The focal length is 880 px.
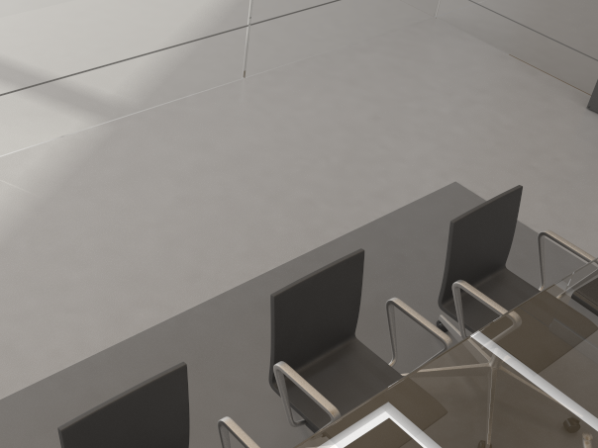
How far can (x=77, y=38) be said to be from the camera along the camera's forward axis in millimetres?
4533

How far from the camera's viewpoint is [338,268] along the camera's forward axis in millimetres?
2975

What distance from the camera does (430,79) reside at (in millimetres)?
5891

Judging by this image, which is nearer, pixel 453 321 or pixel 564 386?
pixel 564 386

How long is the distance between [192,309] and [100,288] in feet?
1.41

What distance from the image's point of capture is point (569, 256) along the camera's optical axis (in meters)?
4.53

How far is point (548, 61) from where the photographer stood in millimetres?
6125

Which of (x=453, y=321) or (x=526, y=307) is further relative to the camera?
(x=453, y=321)

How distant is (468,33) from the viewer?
6.52m

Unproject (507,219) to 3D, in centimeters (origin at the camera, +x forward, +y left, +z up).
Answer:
(351, -81, 2)

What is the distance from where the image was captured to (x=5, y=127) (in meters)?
4.50

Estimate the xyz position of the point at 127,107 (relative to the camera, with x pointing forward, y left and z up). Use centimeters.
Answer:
(503, 99, 67)

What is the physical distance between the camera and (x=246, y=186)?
4655 millimetres

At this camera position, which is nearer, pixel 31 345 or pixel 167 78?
pixel 31 345

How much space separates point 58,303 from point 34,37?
1439mm

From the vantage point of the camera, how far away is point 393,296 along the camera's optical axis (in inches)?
161

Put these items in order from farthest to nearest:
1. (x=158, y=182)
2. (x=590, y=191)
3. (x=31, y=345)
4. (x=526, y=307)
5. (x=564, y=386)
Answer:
1. (x=590, y=191)
2. (x=158, y=182)
3. (x=31, y=345)
4. (x=526, y=307)
5. (x=564, y=386)

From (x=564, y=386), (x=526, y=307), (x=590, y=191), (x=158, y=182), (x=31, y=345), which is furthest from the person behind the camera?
(x=590, y=191)

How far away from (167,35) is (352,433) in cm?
311

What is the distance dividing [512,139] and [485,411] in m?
3.04

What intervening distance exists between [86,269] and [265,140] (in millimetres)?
1496

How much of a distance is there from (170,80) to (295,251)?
1513 millimetres

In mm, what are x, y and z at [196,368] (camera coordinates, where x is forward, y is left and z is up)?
(3568, 420, -594)
